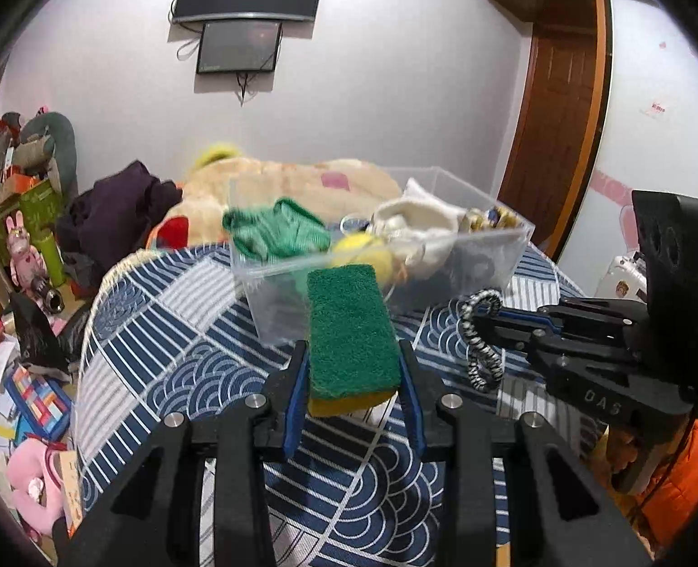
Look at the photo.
Locate the green-yellow sponge and estimate the distance from the camera (cm).
Answer: (350, 332), 11.2 cm
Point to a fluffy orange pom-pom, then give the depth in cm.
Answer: Not in the image.
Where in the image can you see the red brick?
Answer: Can't see any red brick.
